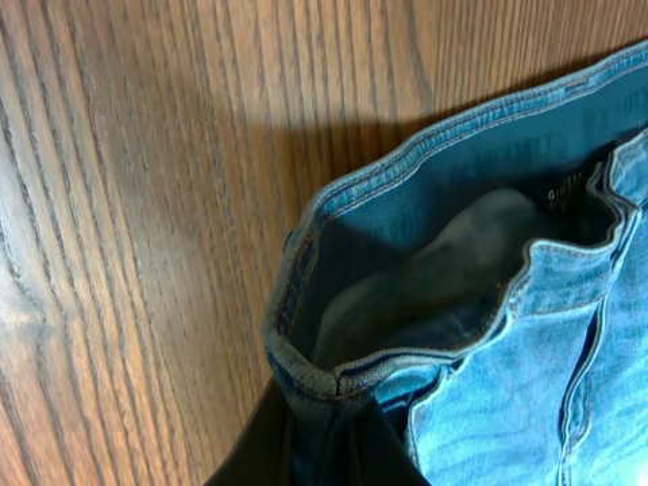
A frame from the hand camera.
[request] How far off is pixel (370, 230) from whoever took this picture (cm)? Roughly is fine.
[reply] 17 cm
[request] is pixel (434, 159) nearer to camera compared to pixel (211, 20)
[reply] no
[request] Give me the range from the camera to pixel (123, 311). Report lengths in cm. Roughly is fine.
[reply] 17 cm
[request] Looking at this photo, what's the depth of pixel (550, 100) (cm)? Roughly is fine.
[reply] 19 cm
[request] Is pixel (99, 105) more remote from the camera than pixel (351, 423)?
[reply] yes
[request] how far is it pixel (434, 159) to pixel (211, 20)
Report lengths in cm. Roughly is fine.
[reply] 10 cm
